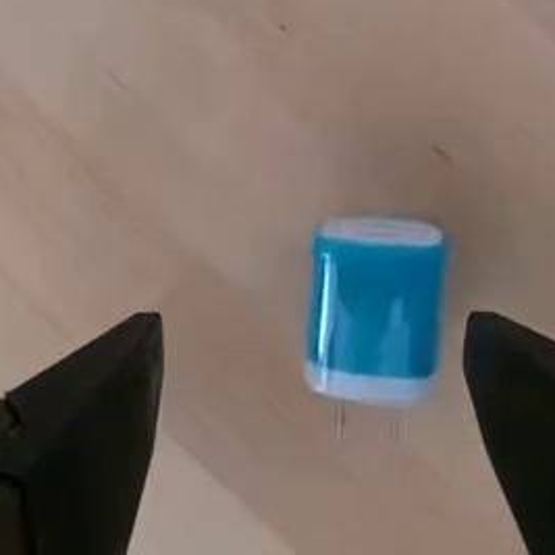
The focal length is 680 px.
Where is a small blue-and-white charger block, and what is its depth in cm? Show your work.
Location: (379, 310)
Edge pixels: (308, 319), (439, 326)
Apparent size = √((439 − 308)² + (326 − 319)²) = 131 px
Physical size ≈ 2.7 cm
Depth = focal length × physical size / apparent size = 680 × 2.7 / 131 = 14.0 cm
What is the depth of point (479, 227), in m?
0.155
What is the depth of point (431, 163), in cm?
15.4
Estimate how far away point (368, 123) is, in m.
0.156
